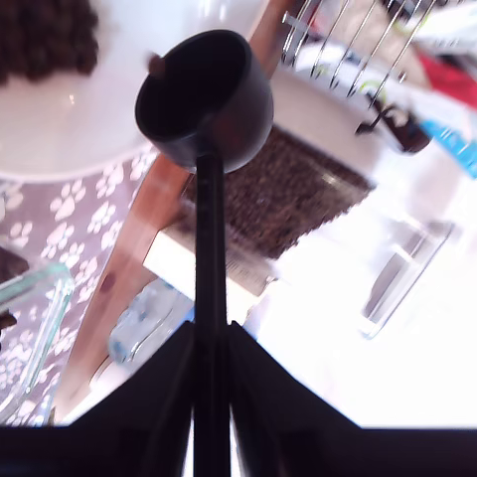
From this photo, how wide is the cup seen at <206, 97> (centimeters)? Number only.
4.2
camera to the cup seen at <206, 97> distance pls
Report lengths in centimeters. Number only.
17.1
